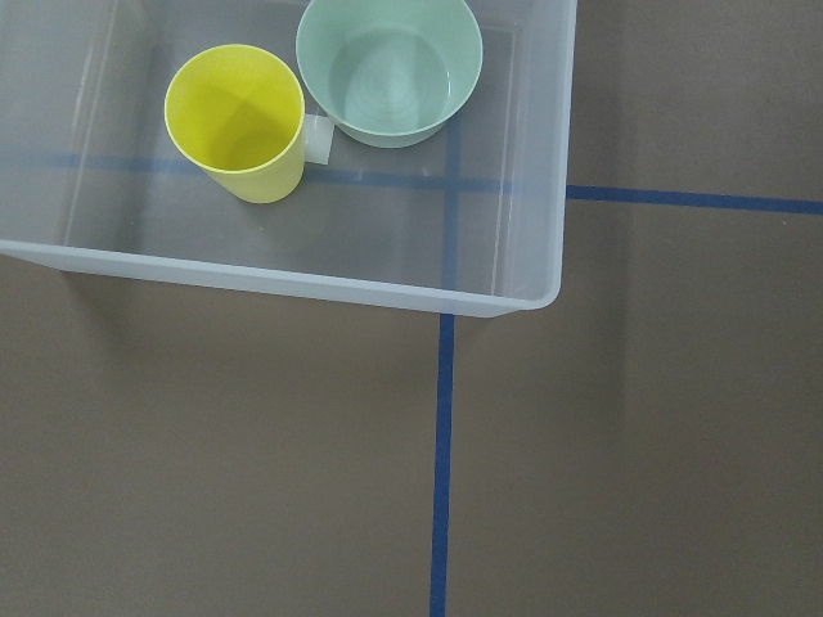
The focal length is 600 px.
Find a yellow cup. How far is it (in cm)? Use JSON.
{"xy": [235, 106], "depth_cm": 38.1}
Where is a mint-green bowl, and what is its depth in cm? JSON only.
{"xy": [390, 67], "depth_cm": 42.3}
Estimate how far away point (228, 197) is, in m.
0.403
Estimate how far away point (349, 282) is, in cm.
30.6
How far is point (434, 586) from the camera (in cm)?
37.5
